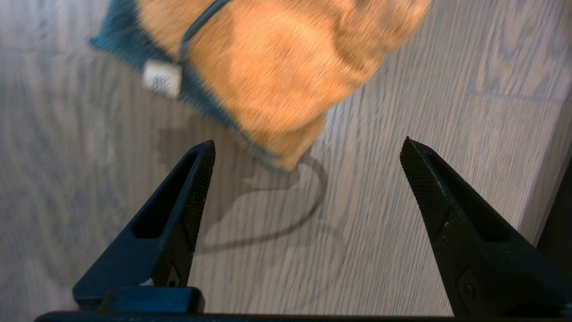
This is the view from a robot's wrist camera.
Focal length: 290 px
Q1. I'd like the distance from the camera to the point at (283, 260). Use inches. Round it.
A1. ~10 inches

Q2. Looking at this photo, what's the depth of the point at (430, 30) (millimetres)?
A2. ~228 millimetres

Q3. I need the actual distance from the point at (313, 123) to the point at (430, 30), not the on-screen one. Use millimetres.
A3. ~124 millimetres

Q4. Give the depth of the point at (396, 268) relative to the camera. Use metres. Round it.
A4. ~0.29 metres

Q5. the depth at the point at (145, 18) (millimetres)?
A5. ~158 millimetres

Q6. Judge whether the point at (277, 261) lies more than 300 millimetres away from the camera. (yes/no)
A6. no

